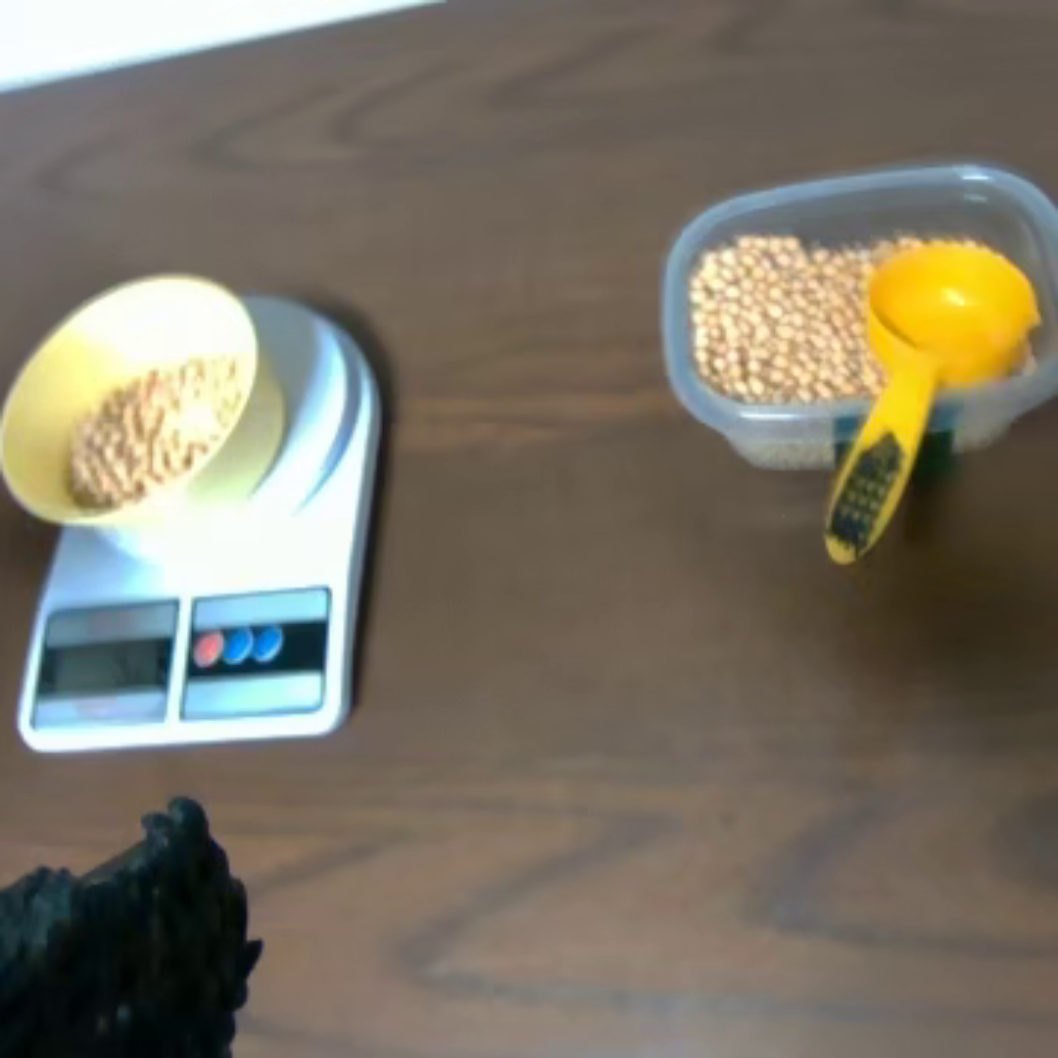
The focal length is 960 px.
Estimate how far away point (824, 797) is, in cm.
36.1
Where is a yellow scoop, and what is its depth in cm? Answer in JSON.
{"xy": [953, 312], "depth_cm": 37.2}
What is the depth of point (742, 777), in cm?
36.9
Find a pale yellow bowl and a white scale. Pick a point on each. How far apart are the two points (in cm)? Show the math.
Pale yellow bowl: pixel (163, 321), depth ≈ 43.5 cm
White scale: pixel (195, 615), depth ≈ 41.9 cm
Gap across the image ≈ 13.5 cm
Depth gap = 43.5 - 41.9 = 1.6 cm
Distance = √(gap across the image² + depth gap²) = √(13.5² + 1.6²) = 13.6 cm
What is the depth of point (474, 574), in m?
0.428
